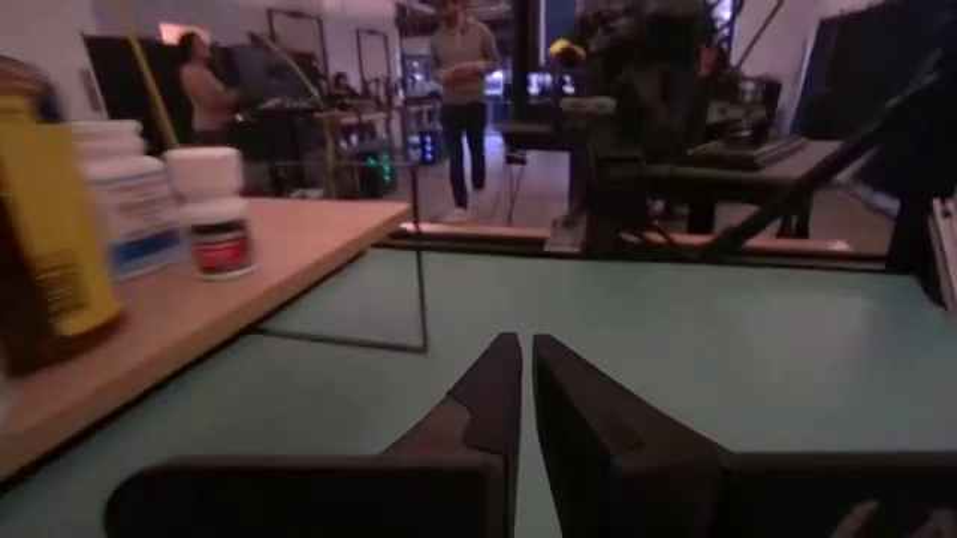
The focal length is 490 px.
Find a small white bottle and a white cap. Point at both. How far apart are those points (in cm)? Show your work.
Small white bottle: pixel (135, 201), depth ≈ 27.0 cm
White cap: pixel (204, 169), depth ≈ 26.0 cm
Gap in the image plane ≈ 4.7 cm
Depth gap = 27.0 - 26.0 = 1.0 cm
Straight-line distance = √(gap in the image plane² + depth gap²) = √(4.7² + 1.0²) = 4.8 cm
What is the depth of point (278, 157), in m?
3.857
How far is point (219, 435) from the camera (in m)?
0.381
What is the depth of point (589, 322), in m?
0.536
